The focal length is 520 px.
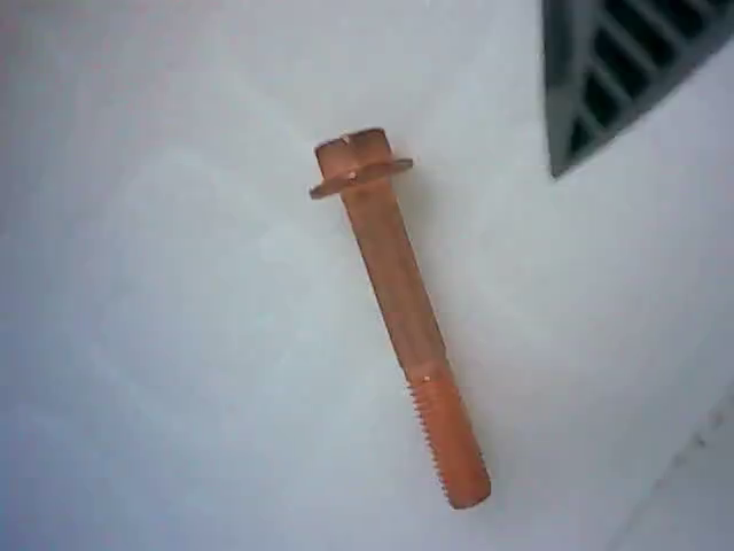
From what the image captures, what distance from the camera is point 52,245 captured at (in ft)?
0.60

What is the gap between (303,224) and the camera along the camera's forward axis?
0.680 ft

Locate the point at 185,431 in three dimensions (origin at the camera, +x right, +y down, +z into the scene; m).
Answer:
(-0.062, 0.060, 0.193)

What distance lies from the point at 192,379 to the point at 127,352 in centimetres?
2.5

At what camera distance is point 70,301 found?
184mm

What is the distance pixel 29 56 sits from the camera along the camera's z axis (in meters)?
0.18

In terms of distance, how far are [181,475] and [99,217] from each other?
0.10 meters

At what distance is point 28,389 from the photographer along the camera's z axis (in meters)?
0.18

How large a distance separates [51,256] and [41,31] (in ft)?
0.26

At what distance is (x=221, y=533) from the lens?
19.4 centimetres

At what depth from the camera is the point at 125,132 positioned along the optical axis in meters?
0.19

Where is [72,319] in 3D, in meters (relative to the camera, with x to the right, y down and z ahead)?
(-0.099, 0.018, 0.184)

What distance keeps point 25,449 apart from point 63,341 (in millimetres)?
38

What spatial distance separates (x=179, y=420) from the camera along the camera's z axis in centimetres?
19.3

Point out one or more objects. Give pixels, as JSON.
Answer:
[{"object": "bolt", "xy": [396, 311]}]
